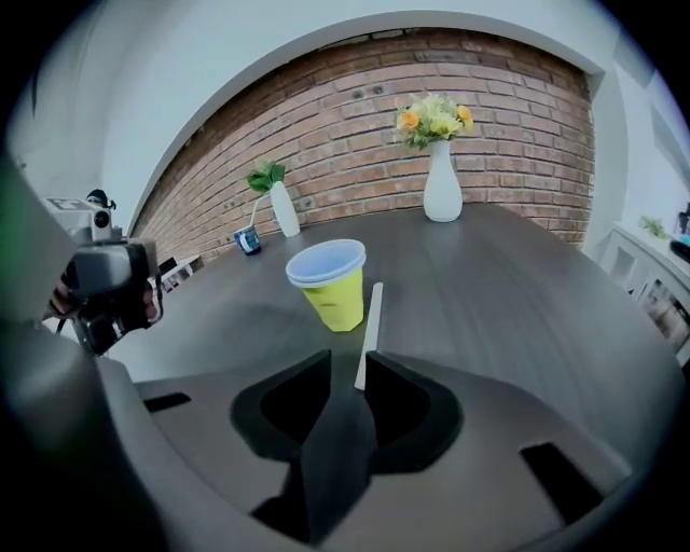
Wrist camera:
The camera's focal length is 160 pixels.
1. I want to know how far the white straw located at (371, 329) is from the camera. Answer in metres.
0.165 m
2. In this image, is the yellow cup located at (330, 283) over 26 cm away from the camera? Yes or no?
no
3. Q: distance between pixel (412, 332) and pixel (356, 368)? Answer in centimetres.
6.6 cm
